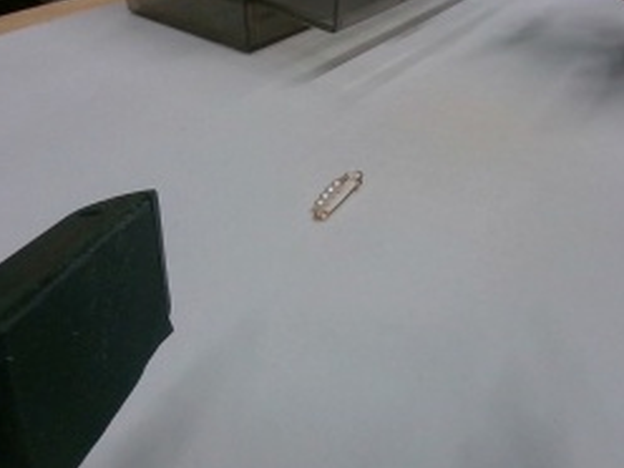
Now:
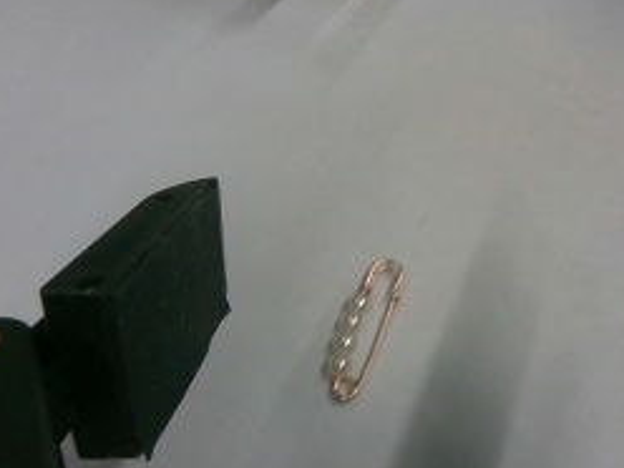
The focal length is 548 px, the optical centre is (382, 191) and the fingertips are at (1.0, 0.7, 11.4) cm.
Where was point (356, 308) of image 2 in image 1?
[333, 186]
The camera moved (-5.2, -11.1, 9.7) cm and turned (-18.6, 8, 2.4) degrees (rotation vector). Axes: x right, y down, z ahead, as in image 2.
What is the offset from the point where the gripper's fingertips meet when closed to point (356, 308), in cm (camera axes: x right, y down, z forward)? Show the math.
Match in image 1: (333, 186)
Lens distortion: small
With the camera's turn undone = (333, 186) rotated by (18.6, -8, -2.4) degrees = (244, 2)
Disparity in y = 2 - 308 = -306 px
Pixels from centre = 2 - 191 = -189 px
Depth = (focal length * move down - pixels from centre * move ahead) / disparity = (548 * (-11.1) - (-189) * 9.7) / (-306) = (-6082.8 - (-1833.3)) / (-306) = -4249.5 / (-306) = 13.9 cm
Right of the camera = (x - centre x) * depth / focal length = (356 - 382) * 13.9 / 548 = -0.7 cm
Down from the camera = (y - centre y) * depth / focal length = (308 - 191) * 13.9 / 548 = 3.0 cm
Offset = (right, down, depth) - fingertips = (-0.7, 3.0, 13.9) - (1.0, 0.7, 11.4) = (-1.7, 2.3, 2.5) cm
Between the fingers? no
